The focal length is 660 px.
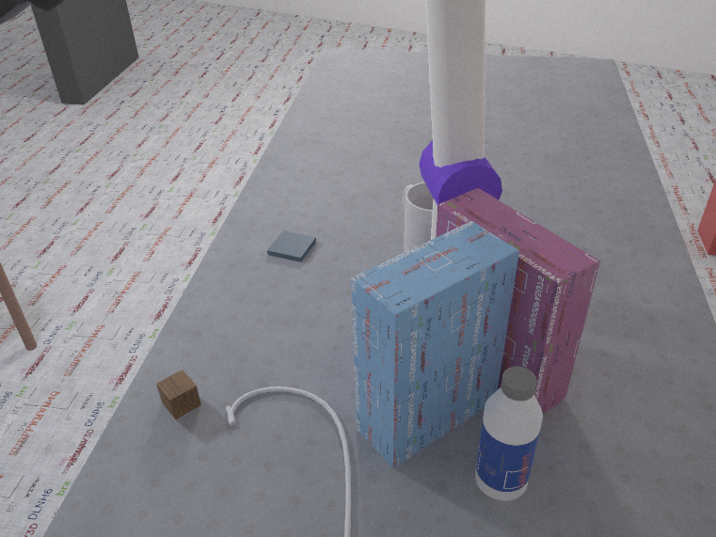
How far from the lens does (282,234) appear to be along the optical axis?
102.1 cm

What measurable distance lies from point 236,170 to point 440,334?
2.019 m

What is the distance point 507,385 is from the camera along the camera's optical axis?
0.584 meters

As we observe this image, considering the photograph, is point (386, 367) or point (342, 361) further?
point (342, 361)

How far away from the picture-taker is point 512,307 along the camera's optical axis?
68.1cm

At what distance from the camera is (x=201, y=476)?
27.18 inches

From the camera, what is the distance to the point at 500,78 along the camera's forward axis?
1513 millimetres

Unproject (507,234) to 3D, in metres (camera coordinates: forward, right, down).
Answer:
(0.676, 0.153, -0.035)

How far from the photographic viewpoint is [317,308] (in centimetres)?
89.5

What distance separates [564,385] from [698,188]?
1.925 m

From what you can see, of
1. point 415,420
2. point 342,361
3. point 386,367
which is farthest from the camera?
point 342,361

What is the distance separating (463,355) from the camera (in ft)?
2.180

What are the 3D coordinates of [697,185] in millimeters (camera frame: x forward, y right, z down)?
(2358, 1213, -296)

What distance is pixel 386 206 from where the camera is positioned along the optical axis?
1095mm

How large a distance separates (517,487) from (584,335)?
27.0 centimetres

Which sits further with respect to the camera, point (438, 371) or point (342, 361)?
point (342, 361)

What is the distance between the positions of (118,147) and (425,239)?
2100 millimetres
